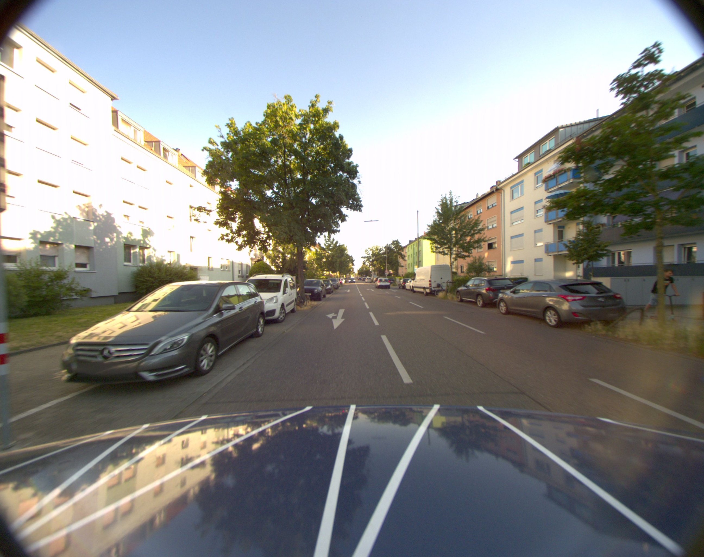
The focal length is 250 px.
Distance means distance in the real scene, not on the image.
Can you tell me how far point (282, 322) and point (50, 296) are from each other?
9.05 metres

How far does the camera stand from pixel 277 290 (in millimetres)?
10534

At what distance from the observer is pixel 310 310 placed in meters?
13.0

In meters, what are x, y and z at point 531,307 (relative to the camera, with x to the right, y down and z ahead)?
(6.09, 0.90, 8.44)

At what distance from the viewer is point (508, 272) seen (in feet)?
95.7

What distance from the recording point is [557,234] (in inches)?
884

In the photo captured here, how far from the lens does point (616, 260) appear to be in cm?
1855

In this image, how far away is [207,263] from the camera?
962 inches

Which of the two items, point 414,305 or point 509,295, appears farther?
point 414,305

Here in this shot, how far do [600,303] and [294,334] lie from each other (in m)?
8.83

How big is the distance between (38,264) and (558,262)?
34.7 m

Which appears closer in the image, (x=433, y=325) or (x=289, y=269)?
(x=433, y=325)

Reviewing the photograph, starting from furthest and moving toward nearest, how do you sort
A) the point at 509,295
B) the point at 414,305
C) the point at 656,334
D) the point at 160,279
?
the point at 160,279 > the point at 414,305 > the point at 509,295 > the point at 656,334

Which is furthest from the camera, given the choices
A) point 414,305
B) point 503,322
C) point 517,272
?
point 517,272

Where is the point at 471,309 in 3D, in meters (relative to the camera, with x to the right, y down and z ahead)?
(5.82, 1.41, 12.19)

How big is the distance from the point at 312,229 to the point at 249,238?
2.99 m

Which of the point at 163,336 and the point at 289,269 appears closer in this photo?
the point at 163,336

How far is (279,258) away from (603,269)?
34.9 meters

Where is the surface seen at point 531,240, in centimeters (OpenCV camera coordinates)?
(1830, -421, 2544)

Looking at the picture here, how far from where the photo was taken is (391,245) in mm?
55044

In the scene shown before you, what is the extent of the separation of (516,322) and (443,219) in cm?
982

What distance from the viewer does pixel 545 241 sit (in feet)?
77.1

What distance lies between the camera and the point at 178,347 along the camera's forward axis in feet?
11.9
